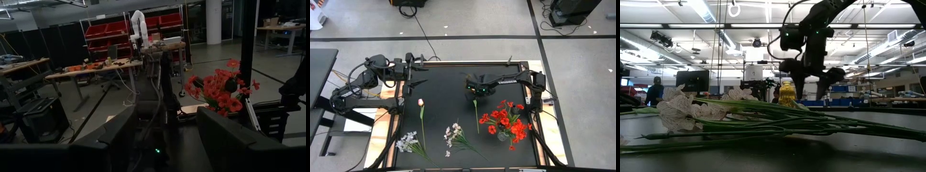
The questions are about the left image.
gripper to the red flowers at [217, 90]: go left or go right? right
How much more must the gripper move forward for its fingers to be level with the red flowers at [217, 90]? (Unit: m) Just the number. 0.302
